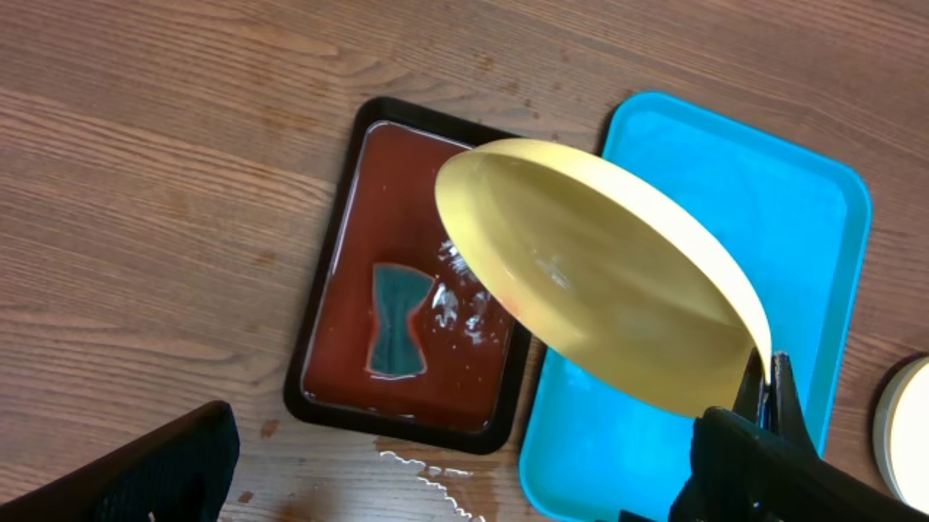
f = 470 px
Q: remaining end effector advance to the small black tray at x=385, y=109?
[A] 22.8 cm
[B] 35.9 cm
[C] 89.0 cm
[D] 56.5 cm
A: [B] 35.9 cm
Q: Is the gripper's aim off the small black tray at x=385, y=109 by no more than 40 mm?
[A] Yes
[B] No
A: [B] No
